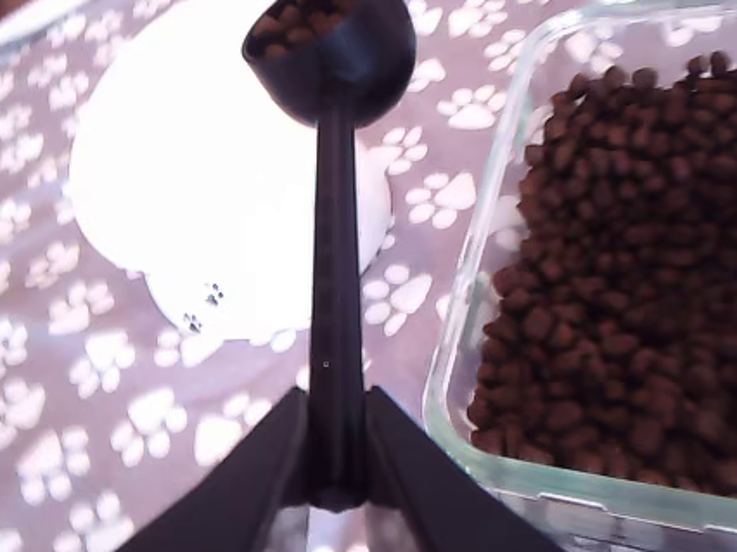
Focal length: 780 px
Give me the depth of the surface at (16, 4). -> Close to 25.0 inches.
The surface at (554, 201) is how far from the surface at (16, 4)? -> About 21.8 inches apart.
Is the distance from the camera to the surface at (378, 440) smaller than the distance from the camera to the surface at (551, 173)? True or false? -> true
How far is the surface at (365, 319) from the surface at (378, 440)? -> It's about 8.1 inches.
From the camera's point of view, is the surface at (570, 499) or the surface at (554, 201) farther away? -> The surface at (554, 201) is deeper.
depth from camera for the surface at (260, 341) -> 12.8 inches from the camera.
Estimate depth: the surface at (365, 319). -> Close to 12.4 inches.
